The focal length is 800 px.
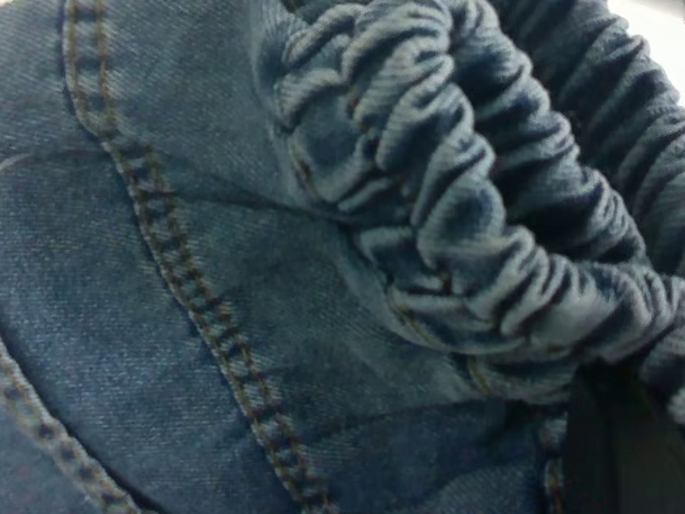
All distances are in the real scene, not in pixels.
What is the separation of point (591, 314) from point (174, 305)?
82mm

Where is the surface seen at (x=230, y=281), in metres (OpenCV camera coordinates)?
(-0.022, 0.005, 0.159)

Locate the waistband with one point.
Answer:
[507,183]

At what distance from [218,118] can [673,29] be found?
716 mm

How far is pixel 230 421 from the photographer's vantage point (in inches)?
6.29

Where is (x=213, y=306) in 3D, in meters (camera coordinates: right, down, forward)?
(-0.026, 0.010, 0.160)

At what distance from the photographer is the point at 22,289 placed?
15.9 centimetres

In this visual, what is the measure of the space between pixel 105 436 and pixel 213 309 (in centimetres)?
3.2

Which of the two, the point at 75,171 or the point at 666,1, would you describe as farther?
the point at 666,1

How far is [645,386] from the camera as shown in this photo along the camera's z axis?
11.9 centimetres

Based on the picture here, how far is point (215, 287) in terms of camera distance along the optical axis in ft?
0.52

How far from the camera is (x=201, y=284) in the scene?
0.16 metres

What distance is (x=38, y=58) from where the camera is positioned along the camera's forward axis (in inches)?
5.91

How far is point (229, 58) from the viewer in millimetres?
148

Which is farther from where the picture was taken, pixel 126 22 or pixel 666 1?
pixel 666 1

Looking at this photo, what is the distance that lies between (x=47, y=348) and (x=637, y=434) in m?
0.11

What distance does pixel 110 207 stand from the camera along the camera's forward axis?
0.522 ft

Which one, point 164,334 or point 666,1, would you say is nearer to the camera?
point 164,334
